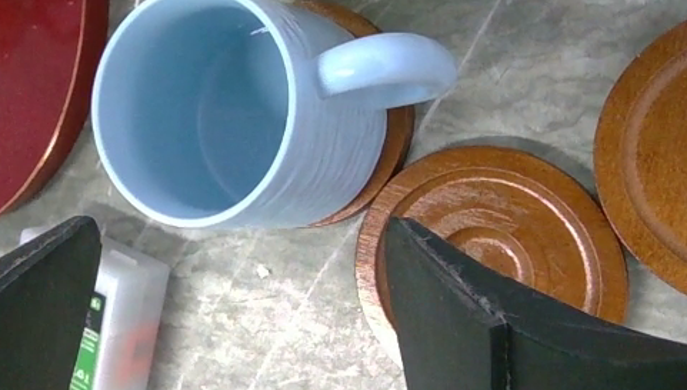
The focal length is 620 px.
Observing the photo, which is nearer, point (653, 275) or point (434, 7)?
point (653, 275)

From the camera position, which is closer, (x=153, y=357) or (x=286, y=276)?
(x=286, y=276)

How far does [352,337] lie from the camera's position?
1.008 feet

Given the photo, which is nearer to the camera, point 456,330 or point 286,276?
point 456,330

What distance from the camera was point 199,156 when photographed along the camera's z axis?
296mm

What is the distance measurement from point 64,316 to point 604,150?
0.201 m

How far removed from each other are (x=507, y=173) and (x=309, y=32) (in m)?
0.100

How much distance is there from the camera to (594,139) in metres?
0.246

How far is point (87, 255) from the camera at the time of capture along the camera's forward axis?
137 millimetres

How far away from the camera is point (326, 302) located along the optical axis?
0.311m

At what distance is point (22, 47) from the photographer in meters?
0.391

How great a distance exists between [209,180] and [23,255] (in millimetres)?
183

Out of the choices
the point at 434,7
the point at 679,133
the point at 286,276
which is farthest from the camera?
the point at 286,276

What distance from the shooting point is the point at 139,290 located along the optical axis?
32.9cm

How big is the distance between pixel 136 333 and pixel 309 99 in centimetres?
19.8

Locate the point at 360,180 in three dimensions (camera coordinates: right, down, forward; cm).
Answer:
(0.6, -0.6, 26.9)

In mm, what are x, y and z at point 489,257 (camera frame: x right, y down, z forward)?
(60, 26, 272)

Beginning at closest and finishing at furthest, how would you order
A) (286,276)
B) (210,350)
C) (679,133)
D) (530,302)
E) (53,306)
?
(530,302) → (53,306) → (679,133) → (286,276) → (210,350)

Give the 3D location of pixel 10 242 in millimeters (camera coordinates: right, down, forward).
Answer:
(-234, 34, 412)

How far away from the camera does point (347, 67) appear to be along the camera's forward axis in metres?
0.207

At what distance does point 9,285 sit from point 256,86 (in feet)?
0.728

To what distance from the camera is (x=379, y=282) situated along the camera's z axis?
0.288 metres

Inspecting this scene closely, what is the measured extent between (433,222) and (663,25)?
11.6 centimetres
